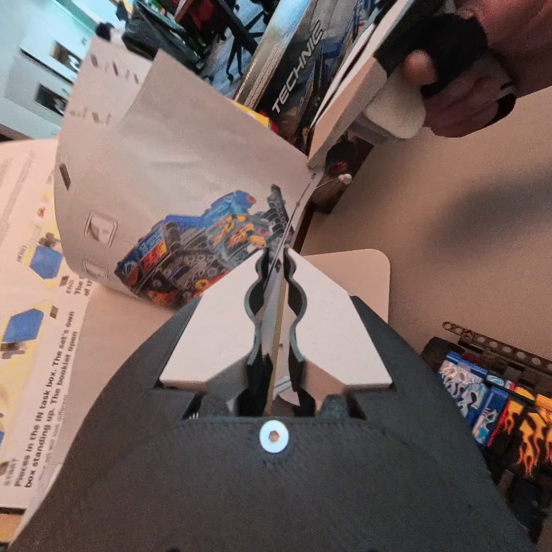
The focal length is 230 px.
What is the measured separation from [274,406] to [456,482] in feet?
1.173

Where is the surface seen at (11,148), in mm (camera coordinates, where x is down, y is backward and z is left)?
(-123, -223, 254)

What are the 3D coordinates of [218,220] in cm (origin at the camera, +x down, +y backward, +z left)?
(-3.6, -15.1, 3.8)

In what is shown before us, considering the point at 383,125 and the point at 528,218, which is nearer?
the point at 383,125

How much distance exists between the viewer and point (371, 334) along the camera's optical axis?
0.078 m

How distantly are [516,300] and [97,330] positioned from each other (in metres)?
0.354

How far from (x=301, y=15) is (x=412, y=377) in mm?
320

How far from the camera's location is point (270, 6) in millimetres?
2345

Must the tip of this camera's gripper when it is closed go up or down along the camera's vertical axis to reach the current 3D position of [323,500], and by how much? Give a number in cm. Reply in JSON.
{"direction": "down", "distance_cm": 5.5}

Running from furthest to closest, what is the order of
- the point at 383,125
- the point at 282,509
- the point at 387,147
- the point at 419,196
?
1. the point at 387,147
2. the point at 419,196
3. the point at 383,125
4. the point at 282,509

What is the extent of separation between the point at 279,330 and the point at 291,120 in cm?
23.8

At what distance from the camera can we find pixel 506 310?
0.216 metres

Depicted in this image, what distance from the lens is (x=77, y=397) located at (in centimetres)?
16.2

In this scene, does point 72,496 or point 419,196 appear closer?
point 72,496

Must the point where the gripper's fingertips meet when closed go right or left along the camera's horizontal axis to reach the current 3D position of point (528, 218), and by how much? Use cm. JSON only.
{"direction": "right", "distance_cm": 24.1}

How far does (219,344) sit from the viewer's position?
0.074 meters

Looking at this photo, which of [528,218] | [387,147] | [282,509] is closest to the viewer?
[282,509]

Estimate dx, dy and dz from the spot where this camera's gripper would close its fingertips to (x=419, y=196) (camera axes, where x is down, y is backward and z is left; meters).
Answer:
(-0.086, -0.142, -0.181)

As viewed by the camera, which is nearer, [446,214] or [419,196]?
[446,214]

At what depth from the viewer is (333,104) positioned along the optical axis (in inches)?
5.77

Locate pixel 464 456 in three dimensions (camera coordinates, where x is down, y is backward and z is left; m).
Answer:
(0.039, -0.049, -0.040)

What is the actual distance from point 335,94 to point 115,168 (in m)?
0.144

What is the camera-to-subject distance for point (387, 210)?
0.317 metres

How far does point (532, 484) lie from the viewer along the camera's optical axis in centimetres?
13.3

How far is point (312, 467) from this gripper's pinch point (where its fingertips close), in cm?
11.9

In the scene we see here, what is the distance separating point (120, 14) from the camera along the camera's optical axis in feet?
12.939
